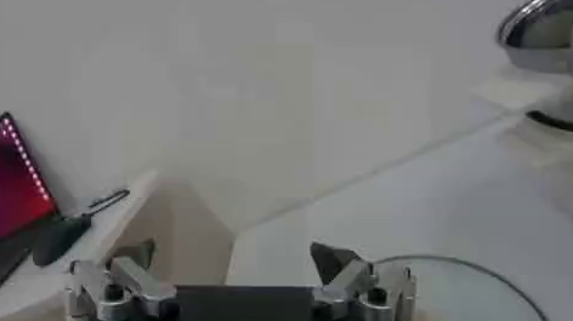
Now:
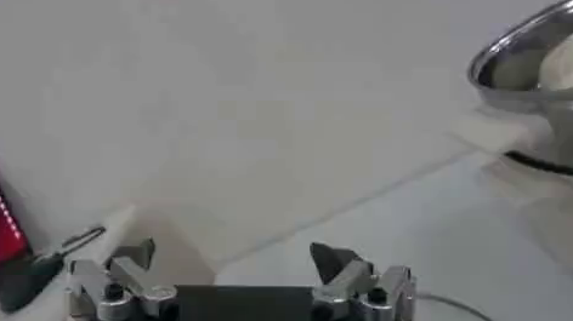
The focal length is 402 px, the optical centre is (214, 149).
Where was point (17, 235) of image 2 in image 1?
[46, 197]
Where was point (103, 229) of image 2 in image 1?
[127, 192]
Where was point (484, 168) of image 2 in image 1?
[507, 131]
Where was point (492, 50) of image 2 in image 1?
[523, 11]
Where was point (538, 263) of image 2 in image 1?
[557, 227]
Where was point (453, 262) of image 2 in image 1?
[471, 226]
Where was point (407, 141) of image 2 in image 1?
[430, 109]
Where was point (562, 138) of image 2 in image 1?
out of view
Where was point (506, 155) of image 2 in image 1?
[529, 116]
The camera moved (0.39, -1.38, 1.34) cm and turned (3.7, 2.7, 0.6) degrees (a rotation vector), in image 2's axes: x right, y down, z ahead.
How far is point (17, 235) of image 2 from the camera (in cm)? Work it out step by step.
In image 1: (46, 197)
Lens distortion: small
Without the rotation = (46, 197) rotated by (-3.7, -2.7, -0.6) degrees = (22, 227)
Disparity in y = 227 - 235 = -8 px, too small to triangulate
Depth by eye ≈ 79.6 cm
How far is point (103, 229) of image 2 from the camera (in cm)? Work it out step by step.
In image 1: (127, 192)
Lens distortion: small
Without the rotation = (127, 192) rotated by (-3.7, -2.7, -0.6) degrees = (107, 220)
Disparity in y = 220 - 229 = -9 px, too small to triangulate
Depth by eye ≈ 70.2 cm
